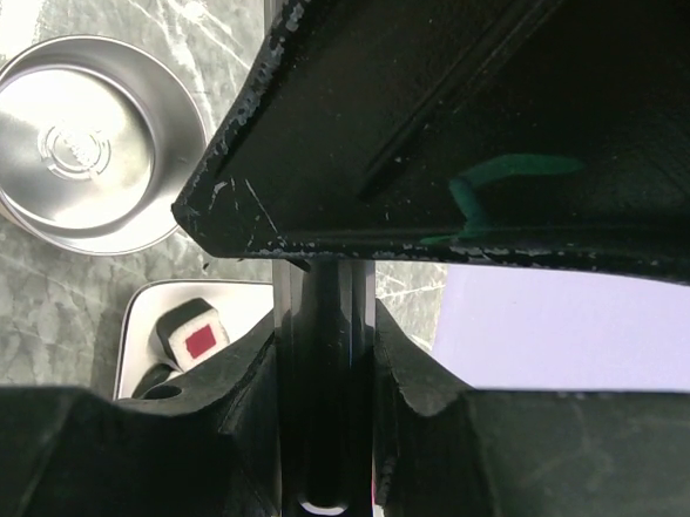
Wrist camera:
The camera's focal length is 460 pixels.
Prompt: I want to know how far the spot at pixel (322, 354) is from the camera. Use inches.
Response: Depth: 3.9 inches.

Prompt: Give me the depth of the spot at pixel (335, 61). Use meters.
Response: Somewhere near 0.065 meters.

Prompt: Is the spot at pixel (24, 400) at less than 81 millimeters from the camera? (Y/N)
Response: Y

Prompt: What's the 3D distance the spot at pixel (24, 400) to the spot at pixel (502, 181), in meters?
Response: They're about 0.058 meters apart.

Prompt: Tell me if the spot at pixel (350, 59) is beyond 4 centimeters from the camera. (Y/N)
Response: Y

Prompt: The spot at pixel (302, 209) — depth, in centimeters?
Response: 7.5 centimeters.

